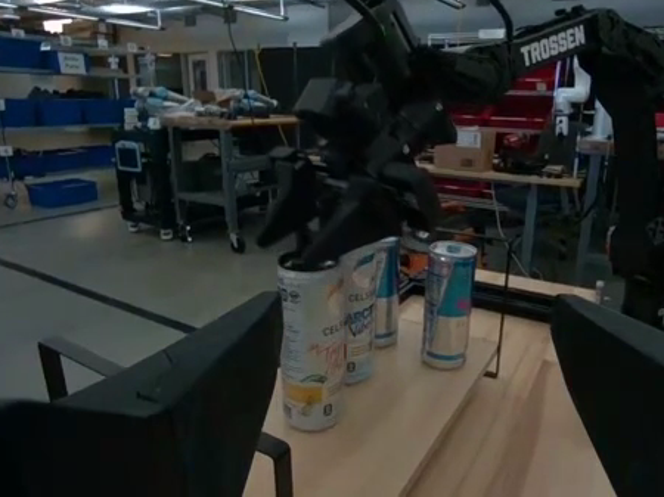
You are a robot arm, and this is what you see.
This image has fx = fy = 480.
**Rotate the picture so its right edge becomes the top. Is the Red Bull can at (450,269) now below or above the white can at (310,288)?**
above

**If I tell someone standing where the camera is to look left of the white can at (310,288) to find the Red Bull can at (450,269), is that correct advice?**
no

